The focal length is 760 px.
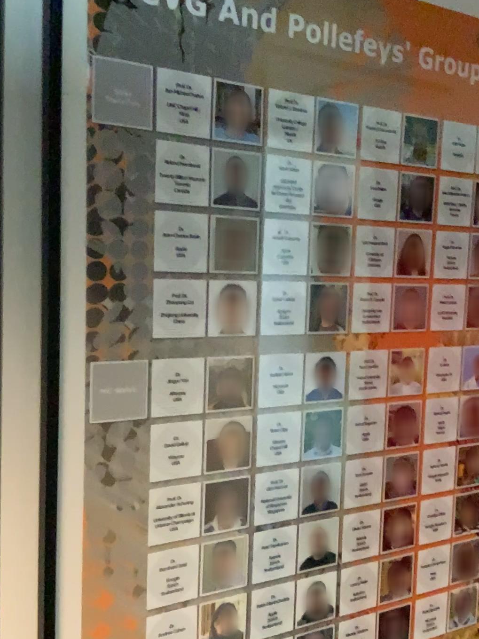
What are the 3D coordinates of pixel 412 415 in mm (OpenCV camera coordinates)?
(260, 146, 1129)

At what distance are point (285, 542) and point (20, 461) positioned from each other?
0.38 metres

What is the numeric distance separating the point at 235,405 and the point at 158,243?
0.76 feet

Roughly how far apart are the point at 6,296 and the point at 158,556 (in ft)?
1.20

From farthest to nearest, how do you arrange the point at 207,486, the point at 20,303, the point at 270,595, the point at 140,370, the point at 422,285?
the point at 422,285 → the point at 270,595 → the point at 207,486 → the point at 140,370 → the point at 20,303

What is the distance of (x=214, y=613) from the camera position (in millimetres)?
978

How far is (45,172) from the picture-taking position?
0.83 meters

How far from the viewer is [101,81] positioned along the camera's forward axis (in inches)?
33.2

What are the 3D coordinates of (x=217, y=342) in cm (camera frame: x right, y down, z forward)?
(-3, 3, 95)

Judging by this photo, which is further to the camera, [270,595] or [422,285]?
[422,285]

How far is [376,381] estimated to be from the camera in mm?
1087

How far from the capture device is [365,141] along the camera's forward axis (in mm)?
1040

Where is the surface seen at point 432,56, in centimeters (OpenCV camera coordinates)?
(28, -38, 109)

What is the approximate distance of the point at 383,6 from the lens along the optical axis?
40.9 inches

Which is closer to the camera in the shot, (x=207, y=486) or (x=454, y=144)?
(x=207, y=486)

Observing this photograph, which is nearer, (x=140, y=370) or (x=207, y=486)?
(x=140, y=370)

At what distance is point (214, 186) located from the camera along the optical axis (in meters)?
0.93

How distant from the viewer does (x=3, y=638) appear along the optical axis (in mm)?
865

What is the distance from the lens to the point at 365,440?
3.57 feet

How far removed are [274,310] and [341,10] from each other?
1.33 feet

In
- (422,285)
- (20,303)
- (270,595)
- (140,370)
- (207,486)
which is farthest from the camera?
(422,285)

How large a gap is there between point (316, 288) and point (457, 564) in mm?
542

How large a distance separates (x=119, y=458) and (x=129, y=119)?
39 centimetres
